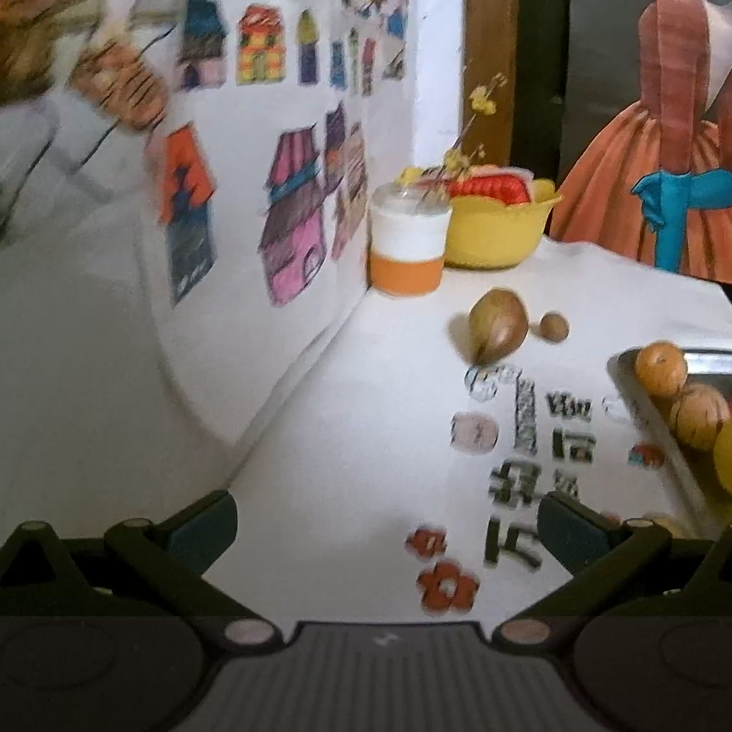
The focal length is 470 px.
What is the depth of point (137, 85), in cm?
14.0
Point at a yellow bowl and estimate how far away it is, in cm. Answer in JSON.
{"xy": [500, 225], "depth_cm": 50.2}
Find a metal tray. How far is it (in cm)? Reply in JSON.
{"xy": [719, 358], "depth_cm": 38.5}
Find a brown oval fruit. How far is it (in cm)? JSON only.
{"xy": [498, 325], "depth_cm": 37.6}
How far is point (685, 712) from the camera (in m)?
0.036
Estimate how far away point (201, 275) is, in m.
0.218
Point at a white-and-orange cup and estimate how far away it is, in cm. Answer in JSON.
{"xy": [407, 247], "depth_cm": 46.0}
